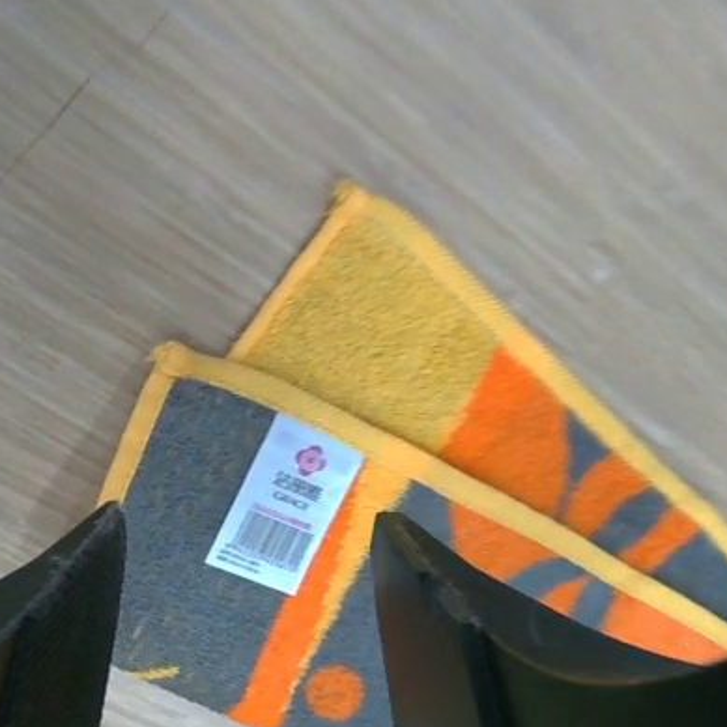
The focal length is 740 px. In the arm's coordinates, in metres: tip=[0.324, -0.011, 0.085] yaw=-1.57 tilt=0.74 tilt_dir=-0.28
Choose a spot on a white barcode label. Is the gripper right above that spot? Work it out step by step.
White barcode label: at (299, 475)
Spot straight below the gripper: (201, 464)
Gap right in the picture ≈ 0.029 m
Gap up in the picture ≈ -0.004 m
Picture right, in the arm's axes = (cos(yaw), sin(yaw)) = (cos(-1.57), sin(-1.57)) = (0.001, -1.000)
Picture up, in the arm's axes = (-sin(yaw), cos(yaw)) = (1.000, 0.001)
Move = gap right × picture right + gap up × picture up = 0.029 × (0.001, -1.000) + (-0.004) × (1.000, 0.001) = (-0.004, -0.029) m
Target = tip + move = (0.324, -0.011) + (-0.004, -0.029) = (0.320, -0.040) m
Length of the move = √((-0.004)² + (-0.029)²) = 0.029 m
Lined up (within 0.02 m)? 0.029 ≥ 0.02, so no
